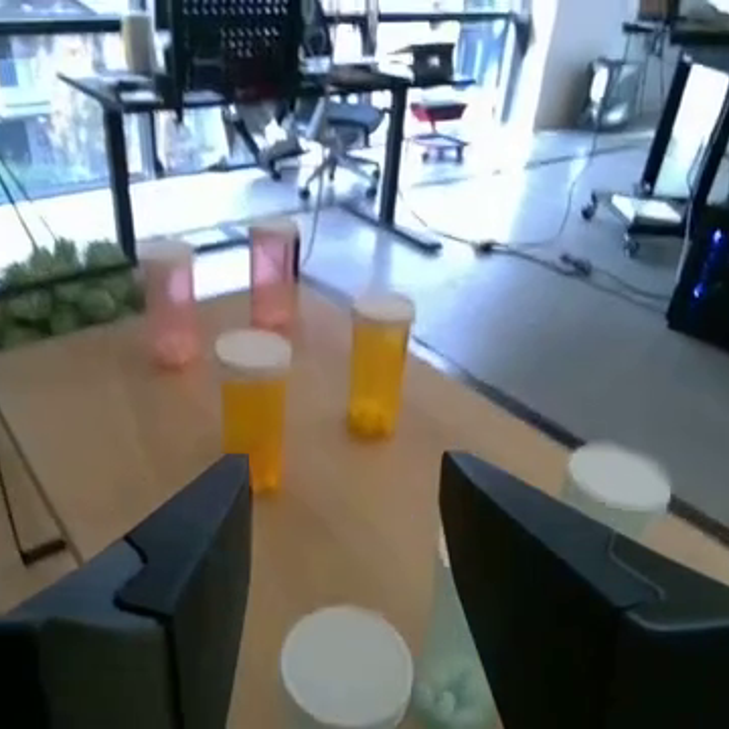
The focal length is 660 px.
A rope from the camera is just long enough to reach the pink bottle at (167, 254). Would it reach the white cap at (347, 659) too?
Yes.

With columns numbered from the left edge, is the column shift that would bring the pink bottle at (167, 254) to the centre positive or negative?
Positive.

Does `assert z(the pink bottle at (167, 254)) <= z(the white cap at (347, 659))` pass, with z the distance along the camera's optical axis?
No.

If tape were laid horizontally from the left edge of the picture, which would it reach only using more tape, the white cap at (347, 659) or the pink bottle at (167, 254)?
The white cap.

